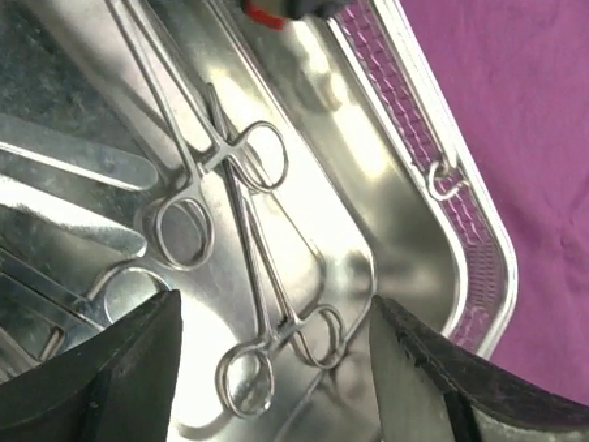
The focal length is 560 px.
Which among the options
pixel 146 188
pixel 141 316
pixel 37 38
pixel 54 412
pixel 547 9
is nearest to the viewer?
pixel 54 412

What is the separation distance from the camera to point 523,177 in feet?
1.230

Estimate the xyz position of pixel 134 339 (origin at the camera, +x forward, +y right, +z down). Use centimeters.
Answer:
(10.3, -3.0, 2.2)

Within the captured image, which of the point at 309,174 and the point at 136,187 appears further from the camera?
the point at 309,174

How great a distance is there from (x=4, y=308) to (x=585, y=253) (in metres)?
0.406

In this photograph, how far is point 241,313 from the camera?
22.0 cm

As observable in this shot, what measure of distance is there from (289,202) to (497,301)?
0.096m

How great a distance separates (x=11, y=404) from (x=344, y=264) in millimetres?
193

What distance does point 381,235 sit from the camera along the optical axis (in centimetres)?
24.8

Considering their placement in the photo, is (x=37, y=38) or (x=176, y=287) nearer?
(x=37, y=38)

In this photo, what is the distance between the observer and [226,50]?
21.7cm

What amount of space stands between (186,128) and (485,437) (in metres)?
0.166

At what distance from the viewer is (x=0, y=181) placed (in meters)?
0.164

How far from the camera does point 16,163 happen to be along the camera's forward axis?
0.167m

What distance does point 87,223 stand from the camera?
7.13 inches

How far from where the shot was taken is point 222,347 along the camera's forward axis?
0.215 meters

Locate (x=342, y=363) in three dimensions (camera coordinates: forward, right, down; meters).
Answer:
(0.251, 0.021, 0.064)

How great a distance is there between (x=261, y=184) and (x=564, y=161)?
285 mm

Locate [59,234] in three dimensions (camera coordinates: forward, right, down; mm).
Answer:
(175, -74, 4)

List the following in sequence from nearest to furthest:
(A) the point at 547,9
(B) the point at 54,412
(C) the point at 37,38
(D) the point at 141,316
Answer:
(B) the point at 54,412
(D) the point at 141,316
(C) the point at 37,38
(A) the point at 547,9

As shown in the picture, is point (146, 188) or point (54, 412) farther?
point (146, 188)

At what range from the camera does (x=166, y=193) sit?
0.657 feet

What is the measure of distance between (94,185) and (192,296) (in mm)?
54
